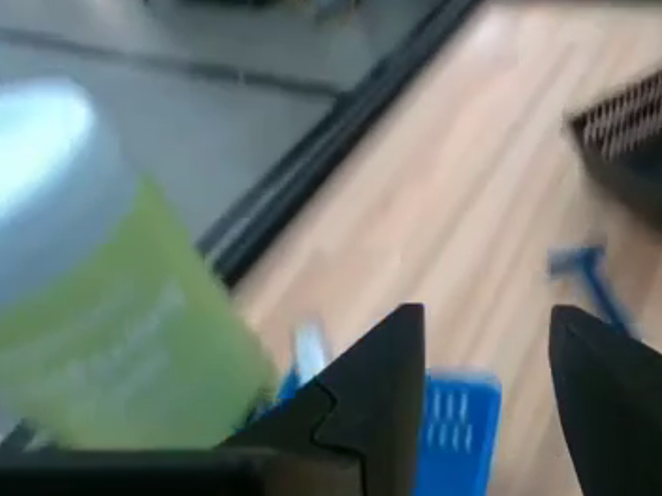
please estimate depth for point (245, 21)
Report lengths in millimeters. 3048mm.
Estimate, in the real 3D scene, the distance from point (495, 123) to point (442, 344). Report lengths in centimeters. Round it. 23cm.
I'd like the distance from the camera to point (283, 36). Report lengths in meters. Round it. 2.83m.
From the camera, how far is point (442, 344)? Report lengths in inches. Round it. 15in.
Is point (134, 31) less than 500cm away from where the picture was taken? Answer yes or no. Yes.
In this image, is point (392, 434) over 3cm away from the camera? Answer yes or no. Yes.
